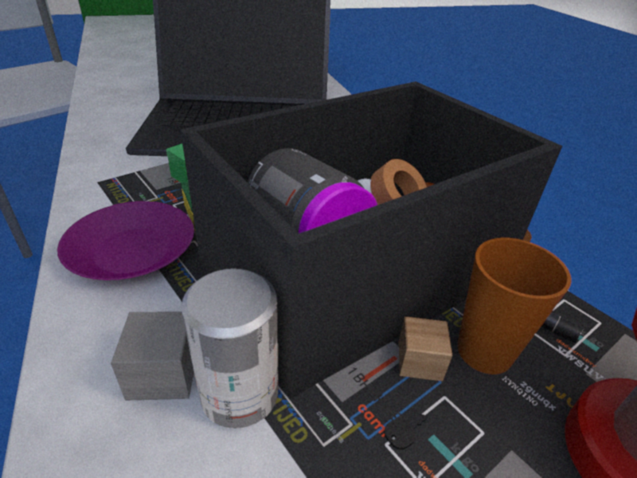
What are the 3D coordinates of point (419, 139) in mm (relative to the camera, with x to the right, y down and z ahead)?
(127, -126, 562)

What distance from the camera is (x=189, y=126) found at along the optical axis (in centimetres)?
78.2

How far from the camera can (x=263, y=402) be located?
35.5 cm

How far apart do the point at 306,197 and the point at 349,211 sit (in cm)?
4.0

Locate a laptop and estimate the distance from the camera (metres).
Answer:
[232,63], 0.864 metres

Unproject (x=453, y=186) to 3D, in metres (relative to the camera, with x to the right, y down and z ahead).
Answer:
(0.107, -0.042, 0.354)

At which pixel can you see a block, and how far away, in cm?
(154, 357), 35.2 cm

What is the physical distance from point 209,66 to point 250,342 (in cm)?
71.3

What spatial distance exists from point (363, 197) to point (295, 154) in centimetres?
9.3

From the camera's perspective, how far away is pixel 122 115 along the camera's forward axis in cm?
83.4

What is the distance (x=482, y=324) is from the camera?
384 millimetres

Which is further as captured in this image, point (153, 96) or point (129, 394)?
point (153, 96)

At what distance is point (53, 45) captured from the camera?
5.103 ft

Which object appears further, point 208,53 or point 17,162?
point 17,162

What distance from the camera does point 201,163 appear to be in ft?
1.27

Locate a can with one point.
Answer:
(233, 346)

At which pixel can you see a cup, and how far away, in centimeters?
[504,309], 35.8 centimeters

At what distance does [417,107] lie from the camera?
0.55m

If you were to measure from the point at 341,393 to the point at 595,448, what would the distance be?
0.647 ft

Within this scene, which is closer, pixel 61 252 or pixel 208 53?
pixel 61 252

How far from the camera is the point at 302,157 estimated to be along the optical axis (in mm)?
435
